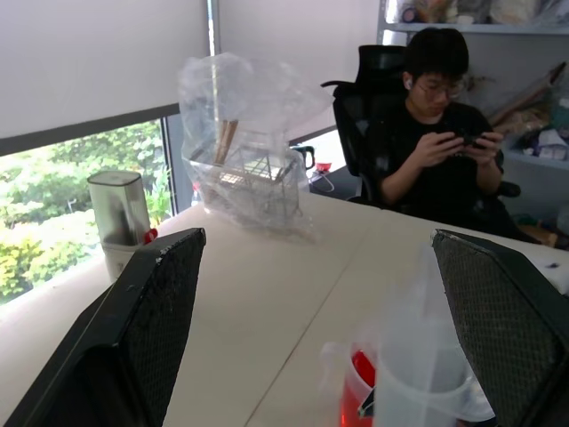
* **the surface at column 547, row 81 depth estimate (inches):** 53.7
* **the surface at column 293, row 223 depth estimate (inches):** 26.1
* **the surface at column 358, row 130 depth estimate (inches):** 49.0
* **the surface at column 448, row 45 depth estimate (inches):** 38.6
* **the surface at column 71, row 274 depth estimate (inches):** 21.1
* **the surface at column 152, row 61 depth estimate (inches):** 34.3
